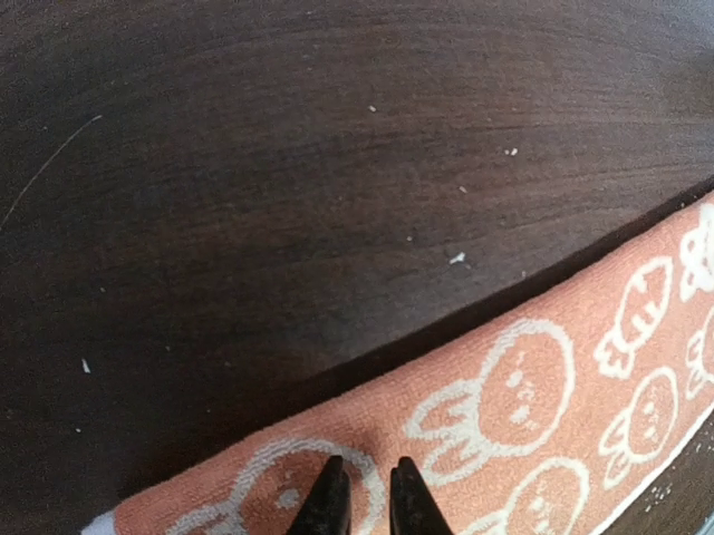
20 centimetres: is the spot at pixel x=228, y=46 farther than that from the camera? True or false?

False

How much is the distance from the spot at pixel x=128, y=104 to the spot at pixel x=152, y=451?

It comes to 10.7 centimetres.

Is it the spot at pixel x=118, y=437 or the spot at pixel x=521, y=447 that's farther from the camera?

The spot at pixel x=521, y=447 is the farther one.

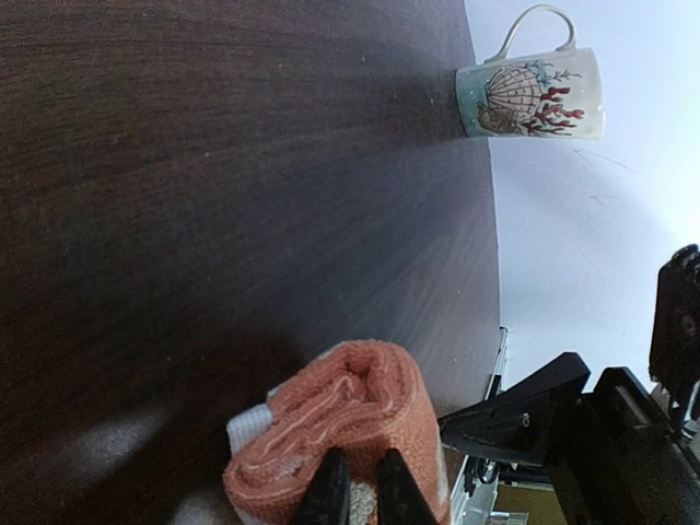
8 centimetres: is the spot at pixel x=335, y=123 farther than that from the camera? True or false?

True

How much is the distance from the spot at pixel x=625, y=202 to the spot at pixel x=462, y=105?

It comes to 34.1 centimetres.

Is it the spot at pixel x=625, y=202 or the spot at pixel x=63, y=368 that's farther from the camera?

The spot at pixel x=625, y=202 is the farther one.

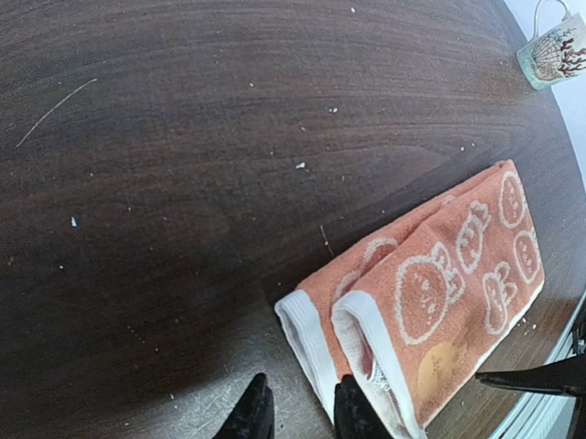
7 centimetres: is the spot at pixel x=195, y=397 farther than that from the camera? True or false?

True

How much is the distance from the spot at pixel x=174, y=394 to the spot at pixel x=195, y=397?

It comes to 1.0 centimetres.

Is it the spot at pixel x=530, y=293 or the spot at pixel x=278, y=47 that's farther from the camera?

The spot at pixel x=530, y=293 is the farther one.

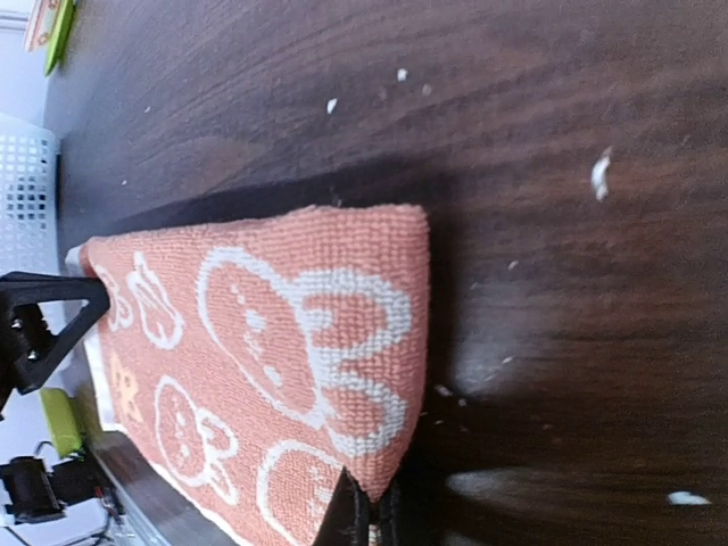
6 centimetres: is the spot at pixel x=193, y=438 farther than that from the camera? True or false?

True

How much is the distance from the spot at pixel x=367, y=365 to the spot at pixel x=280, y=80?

It comes to 8.6 centimetres.

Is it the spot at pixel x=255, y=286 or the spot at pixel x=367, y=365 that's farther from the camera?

The spot at pixel x=255, y=286 is the farther one.

